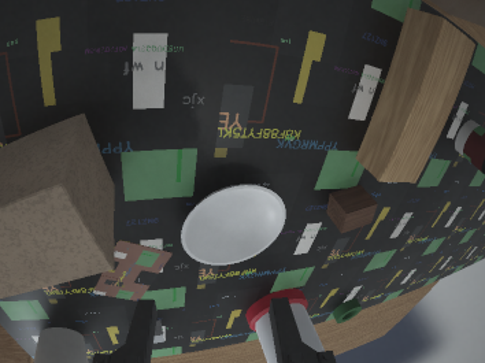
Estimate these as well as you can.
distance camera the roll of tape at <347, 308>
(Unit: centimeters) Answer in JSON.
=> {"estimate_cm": 47.0}
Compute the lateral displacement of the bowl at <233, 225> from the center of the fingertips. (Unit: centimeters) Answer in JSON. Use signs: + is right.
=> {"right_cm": 2.0}
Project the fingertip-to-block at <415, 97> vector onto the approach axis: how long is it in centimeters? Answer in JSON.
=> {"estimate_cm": 9.1}
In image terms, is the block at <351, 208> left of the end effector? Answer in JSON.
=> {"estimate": false}
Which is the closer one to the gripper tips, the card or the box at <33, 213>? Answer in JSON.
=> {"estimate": "box"}
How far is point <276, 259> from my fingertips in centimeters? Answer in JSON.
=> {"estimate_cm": 18.7}
